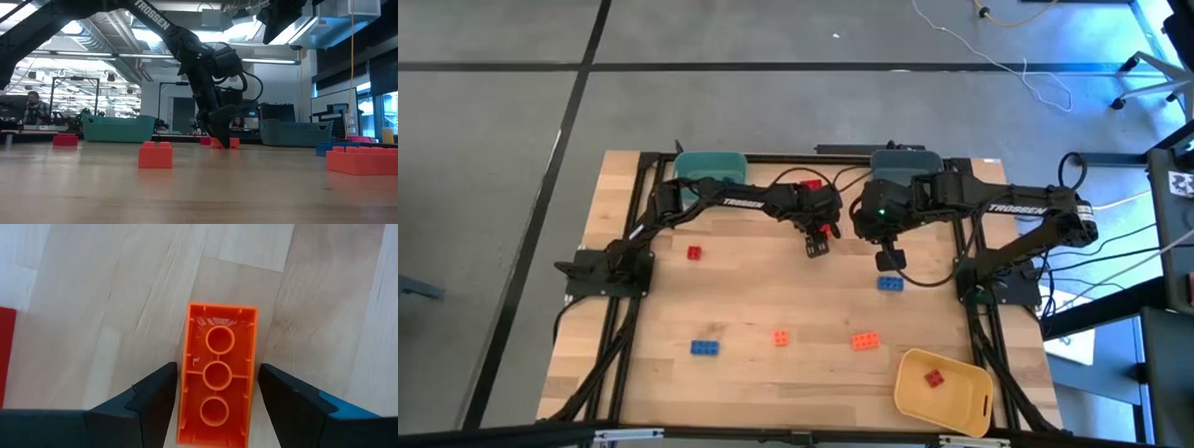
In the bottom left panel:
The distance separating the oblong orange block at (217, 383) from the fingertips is 1.6 cm.
